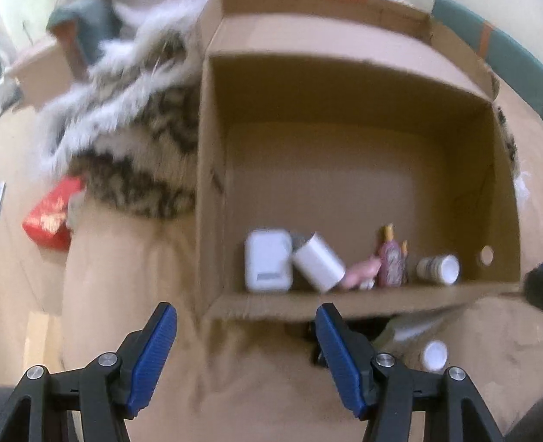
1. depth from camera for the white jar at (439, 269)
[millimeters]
213mm
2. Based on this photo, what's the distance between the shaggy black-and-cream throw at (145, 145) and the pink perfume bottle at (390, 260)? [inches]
10.3in
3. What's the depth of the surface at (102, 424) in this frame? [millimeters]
39mm
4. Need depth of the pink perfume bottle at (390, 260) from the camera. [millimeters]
240mm
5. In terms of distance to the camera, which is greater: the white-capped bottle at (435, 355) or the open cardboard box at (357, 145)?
The open cardboard box
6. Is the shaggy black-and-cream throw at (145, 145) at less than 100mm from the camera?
Nope
